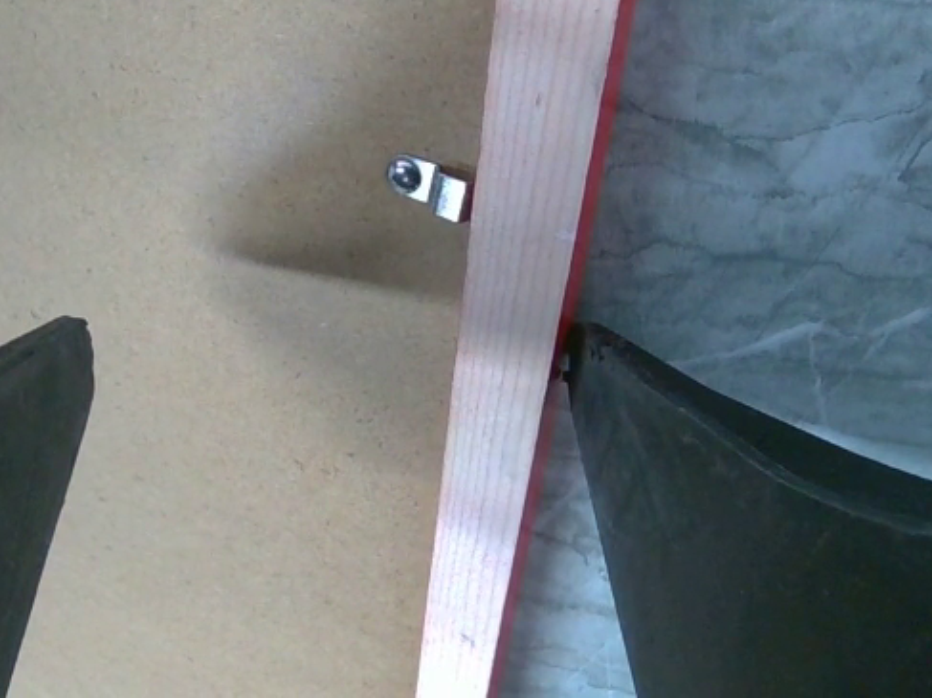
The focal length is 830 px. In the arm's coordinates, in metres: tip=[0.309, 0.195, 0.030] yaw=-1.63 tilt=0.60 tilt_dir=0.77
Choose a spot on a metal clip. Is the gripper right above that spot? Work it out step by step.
Metal clip: pixel (429, 186)
Spot straight below the gripper: (366, 299)
Offset right in the picture ≈ 0.011 m
Offset up in the picture ≈ 0.026 m
Picture right, in the arm's axes = (cos(yaw), sin(yaw)) = (cos(-1.63), sin(-1.63)) = (-0.059, -0.998)
Picture up, in the arm's axes = (-sin(yaw), cos(yaw)) = (0.998, -0.059)
Move = offset right × picture right + offset up × picture up = 0.011 × (-0.059, -0.998) + 0.026 × (0.998, -0.059) = (0.025, -0.013) m
Goal = tip + move = (0.309, 0.195) + (0.025, -0.013) = (0.334, 0.182) m
Length of the move = √(0.025² + (-0.013)²) = 0.028 m
Lined up (within 0.02 m)? 0.028 ≥ 0.02, so no
